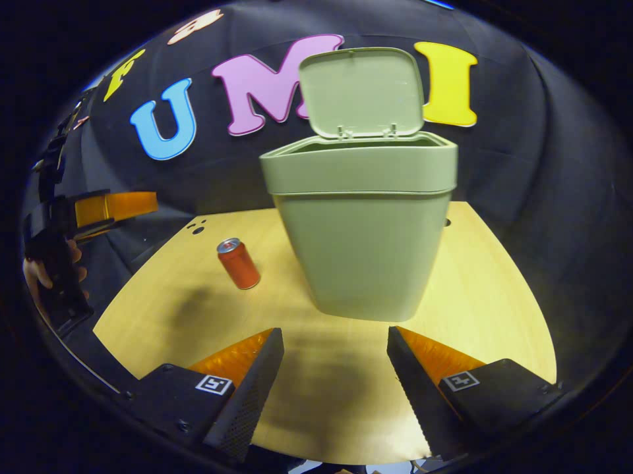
Q: Between the point at <424, 140> and the garbage bin @ <364, 237>, what's the distance (cm)? A rough figure will do.
A: 19cm
Q: How far are the point at <505, 230> and the point at <275, 126> from each other (cm)? A rough figure will do.
A: 88cm
Q: What's the camera's distance to the garbage bin @ <364, 237> (cm)? A rough figure will do.
A: 21cm
Q: I want to know how far the point at <166, 233> is from the camera. Answer in cm. A rough figure will do.
A: 84cm
Q: Who's closer to the camera, the point at <364, 233> or the point at <424, 140>?
A: the point at <364, 233>
Q: does the camera sit more than 24cm from the point at <275, 126>
Yes or no?
A: yes
